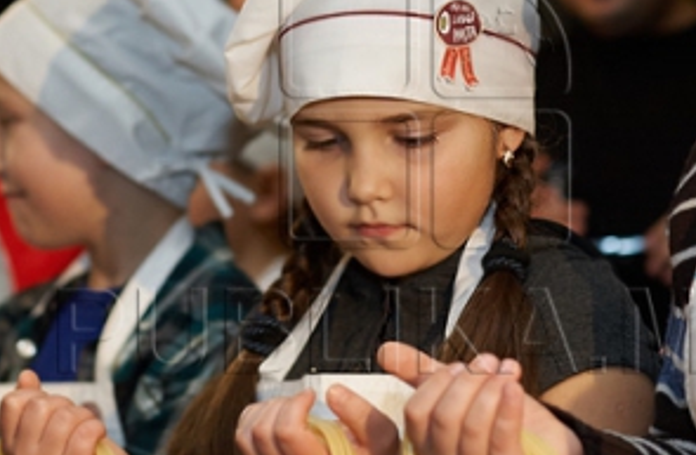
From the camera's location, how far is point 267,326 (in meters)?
1.70

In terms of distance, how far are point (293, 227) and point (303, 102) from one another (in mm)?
261

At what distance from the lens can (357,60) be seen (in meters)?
1.57

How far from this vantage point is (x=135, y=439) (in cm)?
189

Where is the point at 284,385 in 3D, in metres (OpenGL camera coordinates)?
(-0.06, -0.16, -1.63)

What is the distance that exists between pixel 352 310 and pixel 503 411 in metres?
0.49

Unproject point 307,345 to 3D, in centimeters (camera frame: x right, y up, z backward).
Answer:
(-4, -12, -169)

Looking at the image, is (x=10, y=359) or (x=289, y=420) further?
(x=10, y=359)

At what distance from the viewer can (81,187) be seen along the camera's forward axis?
2111 millimetres

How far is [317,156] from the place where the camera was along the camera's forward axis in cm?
161

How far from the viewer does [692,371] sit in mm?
1367

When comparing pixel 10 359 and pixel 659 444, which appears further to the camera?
pixel 10 359

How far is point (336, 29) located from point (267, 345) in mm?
338

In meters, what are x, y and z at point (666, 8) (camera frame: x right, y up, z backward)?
(0.52, 0.36, -2.64)

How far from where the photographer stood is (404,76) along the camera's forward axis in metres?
1.57

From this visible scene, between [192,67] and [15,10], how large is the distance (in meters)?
0.26

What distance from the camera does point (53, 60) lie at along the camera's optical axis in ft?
6.92

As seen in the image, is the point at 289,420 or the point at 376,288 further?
the point at 376,288

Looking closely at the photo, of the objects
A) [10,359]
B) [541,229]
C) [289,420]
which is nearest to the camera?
[289,420]

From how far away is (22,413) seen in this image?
154cm

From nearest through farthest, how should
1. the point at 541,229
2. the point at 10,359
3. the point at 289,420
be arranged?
the point at 289,420, the point at 541,229, the point at 10,359

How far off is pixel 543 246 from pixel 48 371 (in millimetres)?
725

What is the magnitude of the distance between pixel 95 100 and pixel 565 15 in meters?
1.43
